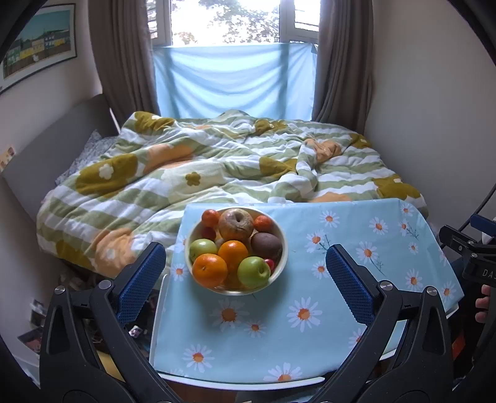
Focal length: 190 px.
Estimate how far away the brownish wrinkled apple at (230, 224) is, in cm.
36.5
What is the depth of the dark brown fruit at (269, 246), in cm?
35.3
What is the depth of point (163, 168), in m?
0.818
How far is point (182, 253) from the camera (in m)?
0.375
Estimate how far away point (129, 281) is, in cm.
6.9
